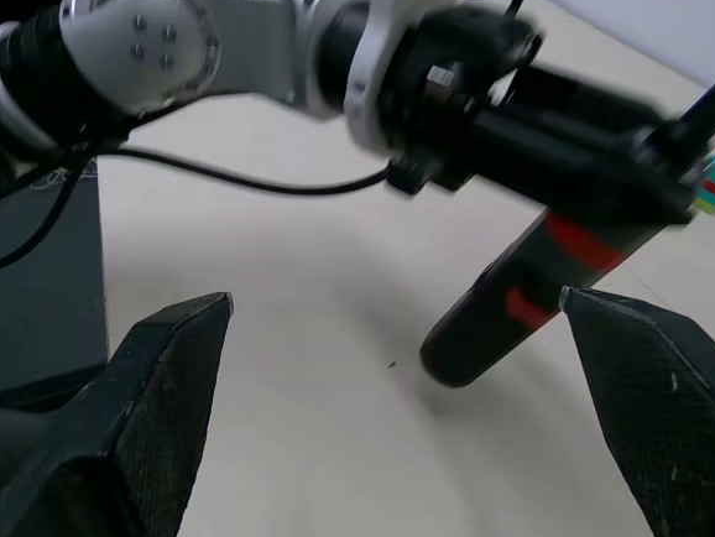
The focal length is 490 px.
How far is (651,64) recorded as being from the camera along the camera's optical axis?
29.04 inches

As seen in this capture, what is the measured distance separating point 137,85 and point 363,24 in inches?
4.25

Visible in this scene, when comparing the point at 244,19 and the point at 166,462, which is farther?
the point at 244,19

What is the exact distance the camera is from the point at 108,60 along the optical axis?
203 millimetres

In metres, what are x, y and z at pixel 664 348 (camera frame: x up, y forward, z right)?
(-0.012, 0.071, 0.045)

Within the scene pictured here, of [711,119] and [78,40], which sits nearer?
[711,119]

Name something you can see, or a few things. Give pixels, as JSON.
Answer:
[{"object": "screwdriver", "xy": [516, 300]}]

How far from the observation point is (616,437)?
8.3 cm

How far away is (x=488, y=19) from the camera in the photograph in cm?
15.6

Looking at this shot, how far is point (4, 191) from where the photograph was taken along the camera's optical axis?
24.9cm

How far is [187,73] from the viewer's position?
0.205 meters

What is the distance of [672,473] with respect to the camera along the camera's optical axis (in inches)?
2.71

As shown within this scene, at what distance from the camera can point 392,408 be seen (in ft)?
0.936

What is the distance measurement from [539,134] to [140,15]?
16.0cm

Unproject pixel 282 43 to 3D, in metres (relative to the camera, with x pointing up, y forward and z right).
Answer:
(0.089, 0.192, -0.030)

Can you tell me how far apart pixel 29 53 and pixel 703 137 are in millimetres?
257

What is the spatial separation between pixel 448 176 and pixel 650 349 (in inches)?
4.13

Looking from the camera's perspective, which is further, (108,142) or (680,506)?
(108,142)
